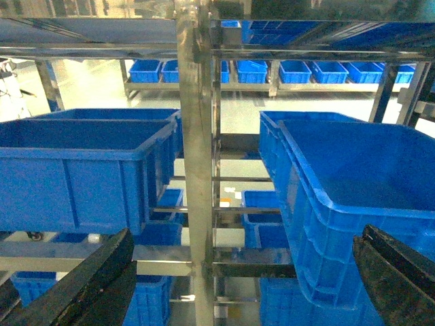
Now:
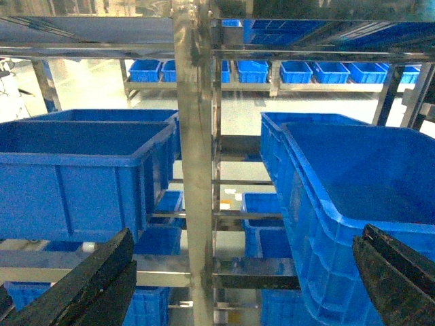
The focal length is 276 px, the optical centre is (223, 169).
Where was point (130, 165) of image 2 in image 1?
[134, 159]
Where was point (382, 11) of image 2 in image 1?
[368, 12]
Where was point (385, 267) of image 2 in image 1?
on the gripper
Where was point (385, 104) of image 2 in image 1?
[380, 103]
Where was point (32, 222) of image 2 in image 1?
[40, 215]
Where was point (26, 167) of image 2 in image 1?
[34, 161]
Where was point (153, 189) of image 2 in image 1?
[155, 184]
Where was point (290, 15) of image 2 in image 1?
[284, 16]
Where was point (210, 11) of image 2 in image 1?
[210, 13]
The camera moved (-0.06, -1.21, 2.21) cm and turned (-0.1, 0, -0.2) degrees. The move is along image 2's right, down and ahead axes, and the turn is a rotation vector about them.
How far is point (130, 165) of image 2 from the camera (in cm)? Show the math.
In image 1: (134, 159)
Lens distortion: small
Without the rotation = (134, 159) rotated by (0.1, 0, 0.2) degrees = (134, 158)
Disparity in y = 158 - 165 = -7 px, too small to triangulate
Depth ~ 44.8 cm
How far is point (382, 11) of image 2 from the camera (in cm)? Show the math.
In image 1: (368, 12)
Lens distortion: small
Without the rotation = (368, 12) rotated by (0.1, 0, 0.2) degrees = (369, 12)
Disparity in x = 369 - 382 = -13 px
Pixels from centre = 369 - 223 = 146 px
Depth = (focal length * move right - pixels from centre * move ahead) / disparity = (276 * (-0.06) - 146 * 2.21) / (-13) = (-16.56 - 322.66) / (-13) = -339.22 / (-13) = 26.1 cm
